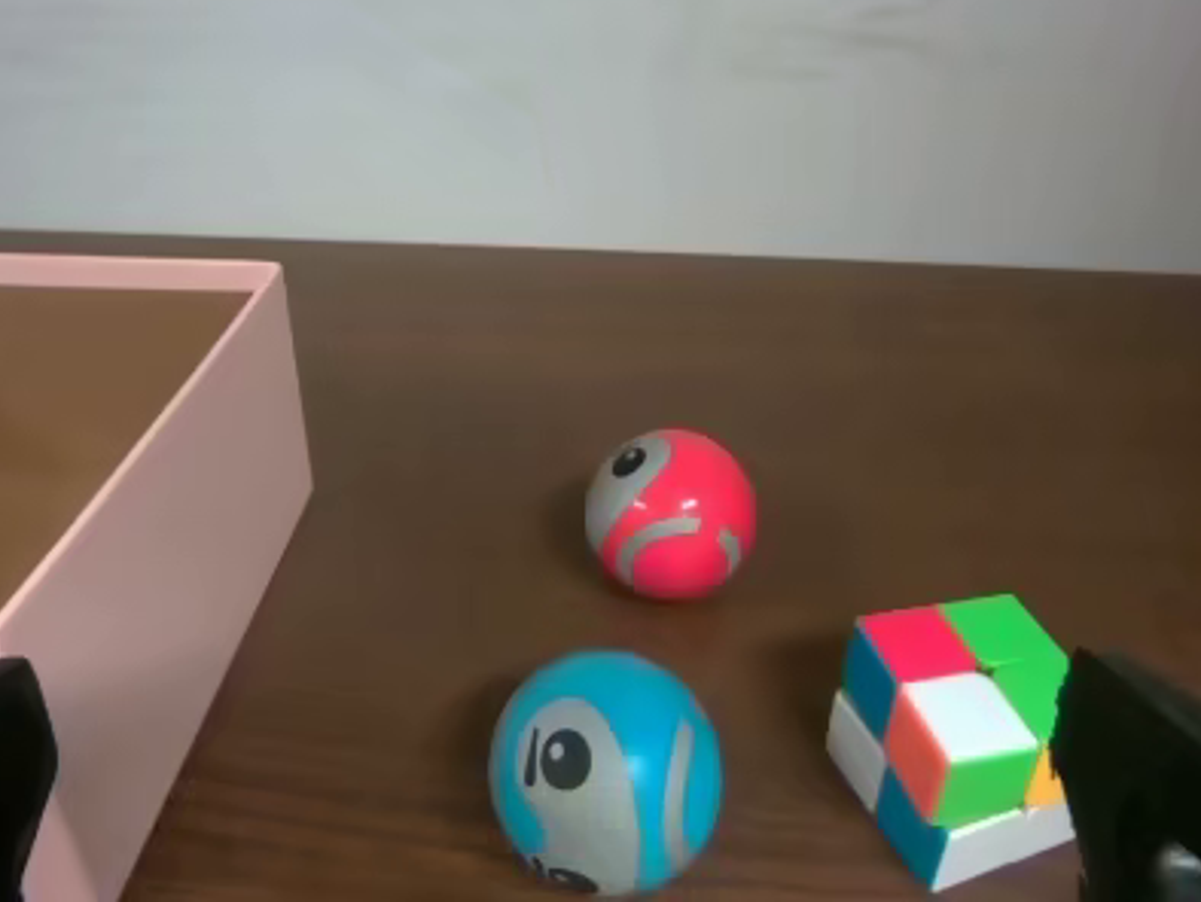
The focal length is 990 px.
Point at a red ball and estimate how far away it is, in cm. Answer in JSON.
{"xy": [672, 513], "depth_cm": 32.7}
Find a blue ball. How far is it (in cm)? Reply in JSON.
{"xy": [602, 766], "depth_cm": 23.2}
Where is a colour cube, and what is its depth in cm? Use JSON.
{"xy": [955, 732], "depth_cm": 24.3}
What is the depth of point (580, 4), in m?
0.57
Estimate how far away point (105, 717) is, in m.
0.24
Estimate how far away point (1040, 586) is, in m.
0.36
